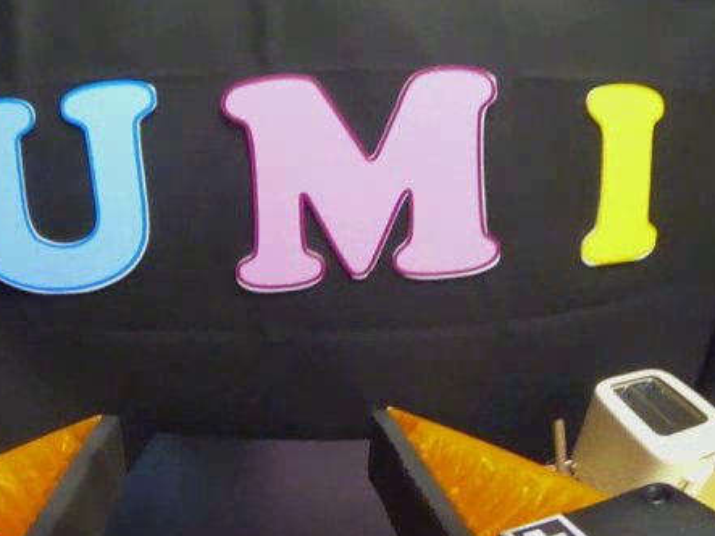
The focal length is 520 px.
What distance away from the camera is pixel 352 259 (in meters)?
0.70

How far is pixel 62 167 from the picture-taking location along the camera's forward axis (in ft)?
1.97

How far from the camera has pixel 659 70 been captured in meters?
0.70

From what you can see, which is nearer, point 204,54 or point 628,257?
point 204,54

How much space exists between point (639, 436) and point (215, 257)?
603 mm

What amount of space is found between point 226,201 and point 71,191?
8.49 inches

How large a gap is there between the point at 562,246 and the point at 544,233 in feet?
0.14

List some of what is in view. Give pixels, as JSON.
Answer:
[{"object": "white pop-up toaster", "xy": [652, 423]}]

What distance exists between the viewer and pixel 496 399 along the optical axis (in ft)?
2.68

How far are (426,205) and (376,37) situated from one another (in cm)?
26.3

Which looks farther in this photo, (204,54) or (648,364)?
(648,364)

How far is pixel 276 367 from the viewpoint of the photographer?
2.417 ft

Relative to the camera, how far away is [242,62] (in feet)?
1.97

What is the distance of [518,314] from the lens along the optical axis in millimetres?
769

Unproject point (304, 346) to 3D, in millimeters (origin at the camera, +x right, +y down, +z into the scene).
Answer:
(-72, 128, 731)

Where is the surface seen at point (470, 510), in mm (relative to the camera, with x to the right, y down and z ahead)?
(27, 61, 99)

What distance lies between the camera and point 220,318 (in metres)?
0.70
